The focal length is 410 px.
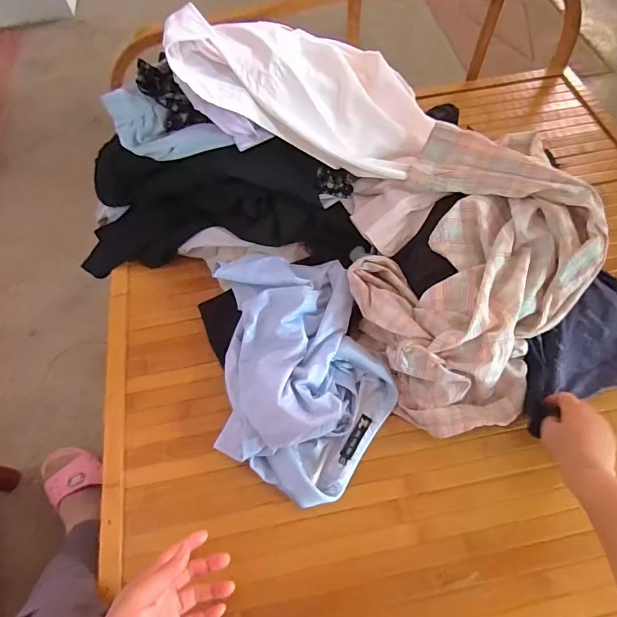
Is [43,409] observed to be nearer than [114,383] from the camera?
No

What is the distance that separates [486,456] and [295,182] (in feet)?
1.539

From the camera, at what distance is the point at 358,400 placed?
564mm

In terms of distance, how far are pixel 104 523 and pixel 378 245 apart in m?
0.513

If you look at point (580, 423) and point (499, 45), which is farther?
point (499, 45)

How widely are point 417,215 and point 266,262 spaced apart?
0.769 ft

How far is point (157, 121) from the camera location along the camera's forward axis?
61.8 centimetres

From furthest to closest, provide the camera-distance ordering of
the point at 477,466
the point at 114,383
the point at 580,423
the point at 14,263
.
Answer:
the point at 14,263, the point at 114,383, the point at 477,466, the point at 580,423

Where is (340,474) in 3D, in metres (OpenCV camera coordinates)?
(0.041, 0.212, 0.520)

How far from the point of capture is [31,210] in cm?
115.3

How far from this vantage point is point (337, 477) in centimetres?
51.8

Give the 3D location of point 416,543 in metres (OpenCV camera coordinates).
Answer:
(0.129, 0.281, 0.485)

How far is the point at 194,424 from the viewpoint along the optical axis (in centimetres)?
57.5

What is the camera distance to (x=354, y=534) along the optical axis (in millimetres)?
497

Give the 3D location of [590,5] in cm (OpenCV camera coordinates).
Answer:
(102.4, -109.8, 150.9)

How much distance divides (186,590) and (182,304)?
0.392 meters

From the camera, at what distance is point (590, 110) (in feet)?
2.768

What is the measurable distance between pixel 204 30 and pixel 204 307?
37.2 centimetres

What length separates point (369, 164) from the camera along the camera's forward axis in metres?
0.606

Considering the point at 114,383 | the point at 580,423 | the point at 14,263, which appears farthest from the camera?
the point at 14,263

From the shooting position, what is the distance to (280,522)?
1.666 ft

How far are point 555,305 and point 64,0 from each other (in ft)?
6.707

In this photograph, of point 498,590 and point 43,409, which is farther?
point 43,409
